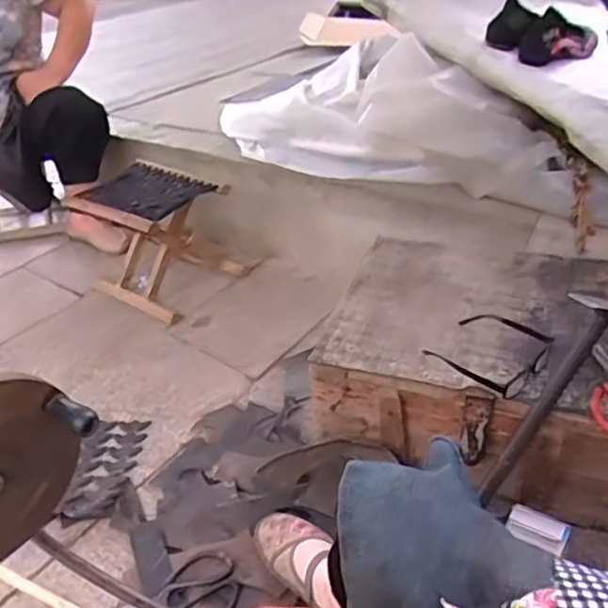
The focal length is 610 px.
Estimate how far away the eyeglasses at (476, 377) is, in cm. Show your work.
Edges: (422, 351), (553, 339)
True size: about 19.4 cm
Apparent size = sqrt((553 - 422)^2 + (351 - 339)^2) = 132 px
Distance = focal length * true size / apparent size = 610 * 19.4 / 132 = 89.7 cm
